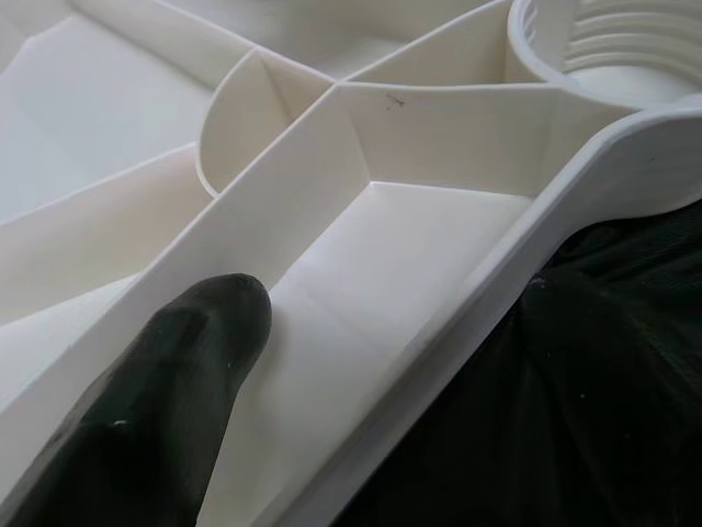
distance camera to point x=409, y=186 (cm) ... 12.2
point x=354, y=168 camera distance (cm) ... 12.1
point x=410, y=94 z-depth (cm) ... 11.0
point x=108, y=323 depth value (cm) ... 9.7
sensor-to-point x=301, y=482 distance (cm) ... 6.6
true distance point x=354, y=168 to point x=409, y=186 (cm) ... 1.6
